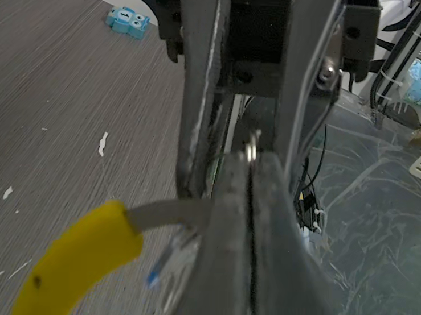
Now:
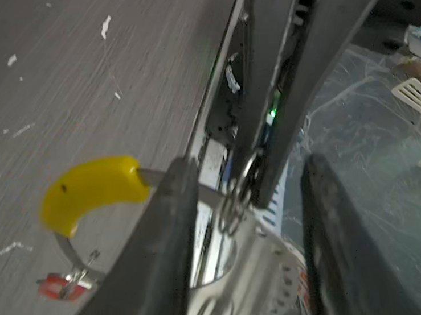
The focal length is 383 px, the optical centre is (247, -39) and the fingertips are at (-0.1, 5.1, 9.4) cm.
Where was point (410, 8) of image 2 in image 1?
[356, 35]
